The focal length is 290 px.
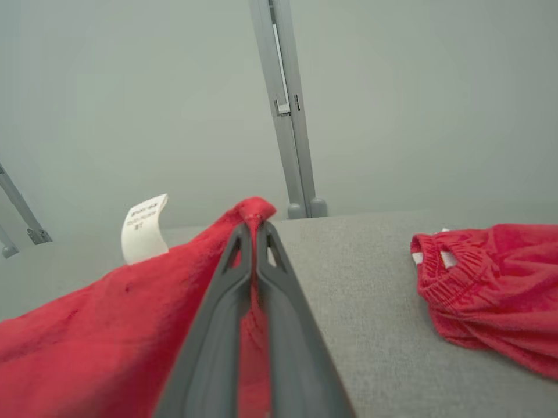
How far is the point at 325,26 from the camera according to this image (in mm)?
549

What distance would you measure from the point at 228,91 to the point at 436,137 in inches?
17.52

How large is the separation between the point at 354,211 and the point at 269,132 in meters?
0.29

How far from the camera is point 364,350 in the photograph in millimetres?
231

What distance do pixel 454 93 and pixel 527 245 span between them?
1.386 ft

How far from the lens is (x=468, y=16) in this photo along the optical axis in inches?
20.34

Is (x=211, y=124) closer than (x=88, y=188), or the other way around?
(x=211, y=124)

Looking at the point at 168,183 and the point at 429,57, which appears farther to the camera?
the point at 168,183

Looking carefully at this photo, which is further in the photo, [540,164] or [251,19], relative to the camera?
[540,164]

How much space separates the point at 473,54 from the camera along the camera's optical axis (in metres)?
0.54

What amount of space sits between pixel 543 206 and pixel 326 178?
0.39 meters

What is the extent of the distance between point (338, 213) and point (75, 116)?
29.10 inches

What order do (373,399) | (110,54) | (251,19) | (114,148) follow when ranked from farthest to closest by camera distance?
(114,148)
(110,54)
(251,19)
(373,399)

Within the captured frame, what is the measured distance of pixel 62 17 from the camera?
1.891 feet

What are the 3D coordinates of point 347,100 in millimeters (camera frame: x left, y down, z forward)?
(-139, -225, 609)

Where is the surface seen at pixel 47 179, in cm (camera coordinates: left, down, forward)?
(73.5, -9.6, 81.5)

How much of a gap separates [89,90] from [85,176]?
26.3 centimetres

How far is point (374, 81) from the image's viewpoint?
0.59m

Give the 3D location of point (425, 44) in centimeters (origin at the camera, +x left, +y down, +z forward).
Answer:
(-26.6, -30.1, 54.6)

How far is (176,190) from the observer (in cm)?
76.4

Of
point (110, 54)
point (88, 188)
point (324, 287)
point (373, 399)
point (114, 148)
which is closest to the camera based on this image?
point (373, 399)

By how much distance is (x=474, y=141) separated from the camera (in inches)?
24.29

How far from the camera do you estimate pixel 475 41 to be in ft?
1.75
